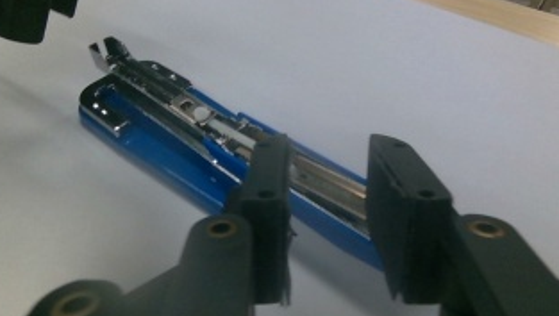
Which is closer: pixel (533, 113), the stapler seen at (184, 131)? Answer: the stapler seen at (184, 131)
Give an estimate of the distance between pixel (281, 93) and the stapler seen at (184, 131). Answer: ~7.7 centimetres
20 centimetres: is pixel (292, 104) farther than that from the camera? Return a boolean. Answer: true
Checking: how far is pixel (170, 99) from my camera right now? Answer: ~19.6 centimetres
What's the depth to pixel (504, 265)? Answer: ~5.8 centimetres
